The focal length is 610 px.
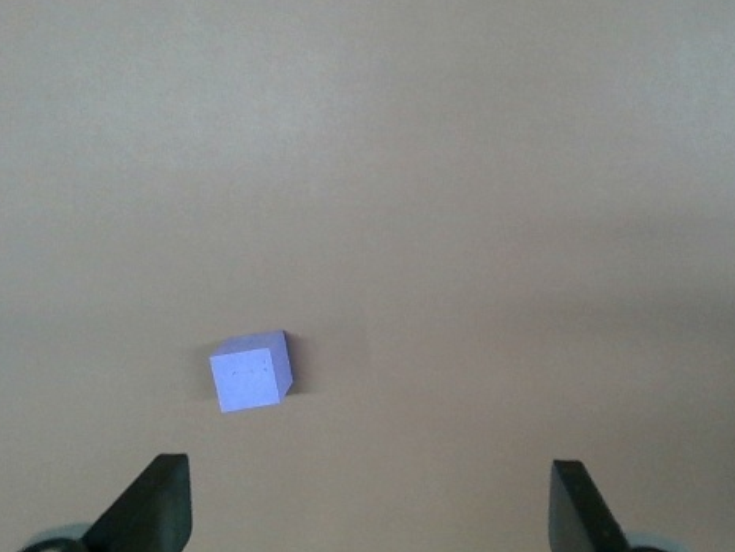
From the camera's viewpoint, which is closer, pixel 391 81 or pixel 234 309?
pixel 391 81

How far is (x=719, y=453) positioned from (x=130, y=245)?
0.674 metres

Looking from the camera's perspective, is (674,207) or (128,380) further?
(128,380)

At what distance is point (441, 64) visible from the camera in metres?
0.593

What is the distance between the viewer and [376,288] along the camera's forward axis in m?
0.646

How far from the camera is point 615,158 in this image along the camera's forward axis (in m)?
0.593

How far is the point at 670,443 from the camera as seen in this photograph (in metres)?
0.647

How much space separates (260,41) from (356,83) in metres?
0.104

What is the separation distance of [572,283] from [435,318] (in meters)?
0.148

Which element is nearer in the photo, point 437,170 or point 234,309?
point 437,170

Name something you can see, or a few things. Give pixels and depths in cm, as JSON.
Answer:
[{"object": "purple block", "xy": [248, 374], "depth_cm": 61.8}]

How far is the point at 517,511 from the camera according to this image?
26.84 inches

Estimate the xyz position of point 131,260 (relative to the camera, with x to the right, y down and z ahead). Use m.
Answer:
(-0.249, -0.017, 0.668)

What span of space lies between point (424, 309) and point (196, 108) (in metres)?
0.310

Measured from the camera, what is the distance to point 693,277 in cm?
60.9

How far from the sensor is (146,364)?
691 mm

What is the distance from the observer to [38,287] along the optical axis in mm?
686

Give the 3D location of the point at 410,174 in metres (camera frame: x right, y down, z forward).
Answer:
(0.044, -0.103, 0.618)
